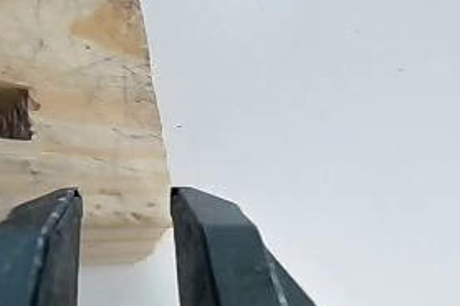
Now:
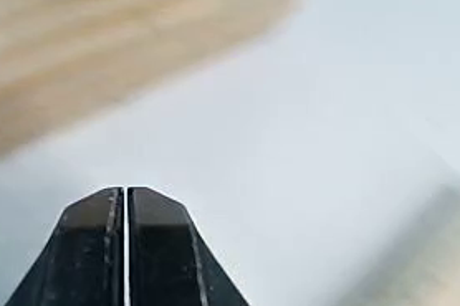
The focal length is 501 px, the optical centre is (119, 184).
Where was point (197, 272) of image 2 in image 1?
on the gripper
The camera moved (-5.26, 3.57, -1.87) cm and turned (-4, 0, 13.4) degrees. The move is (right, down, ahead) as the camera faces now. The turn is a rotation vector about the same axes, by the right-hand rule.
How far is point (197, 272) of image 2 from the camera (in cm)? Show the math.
Match in image 1: it moves with the camera, so can't triangulate
Depth ≈ 6.9 cm
